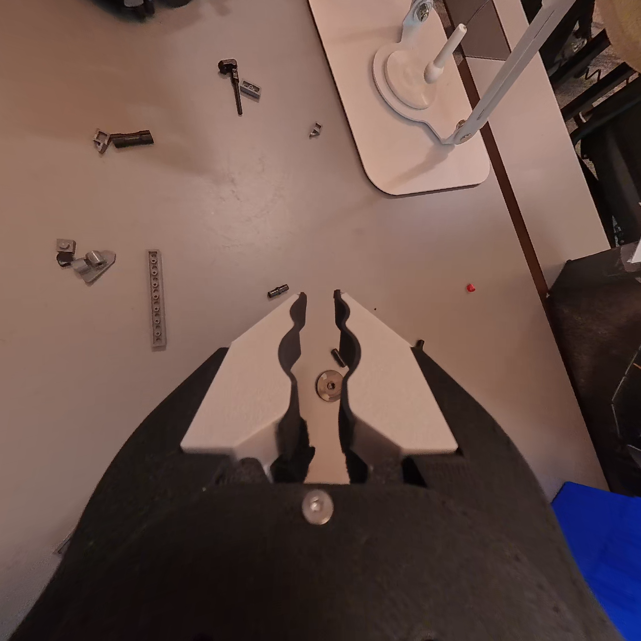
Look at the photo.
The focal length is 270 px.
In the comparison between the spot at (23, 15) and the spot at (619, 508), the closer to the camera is the spot at (23, 15).
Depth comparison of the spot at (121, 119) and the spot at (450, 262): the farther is the spot at (450, 262).
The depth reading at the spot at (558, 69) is 55in.
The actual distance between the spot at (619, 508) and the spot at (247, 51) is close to 20in.
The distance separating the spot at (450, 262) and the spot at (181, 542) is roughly 11in.
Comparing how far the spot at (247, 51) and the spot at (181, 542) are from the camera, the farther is the spot at (247, 51).
